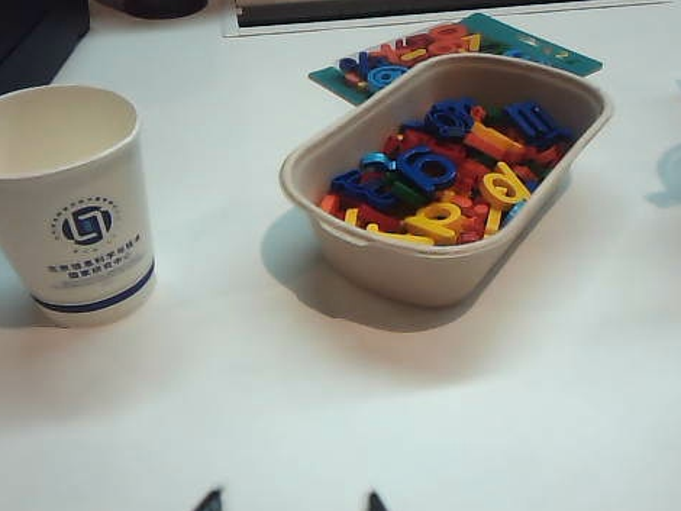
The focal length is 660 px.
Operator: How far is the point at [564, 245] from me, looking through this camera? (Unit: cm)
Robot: Close to 32.9 cm.
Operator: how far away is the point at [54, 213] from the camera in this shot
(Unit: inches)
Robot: Depth: 9.7 in.
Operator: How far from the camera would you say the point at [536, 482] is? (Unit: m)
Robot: The camera is 0.231 m from the point at [536, 482].
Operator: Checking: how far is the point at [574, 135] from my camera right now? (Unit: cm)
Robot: Estimated at 35.8 cm.
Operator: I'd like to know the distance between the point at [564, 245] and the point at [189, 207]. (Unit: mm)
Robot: Around 200 mm, point to point.
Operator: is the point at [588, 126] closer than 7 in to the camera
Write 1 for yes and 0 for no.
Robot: 0
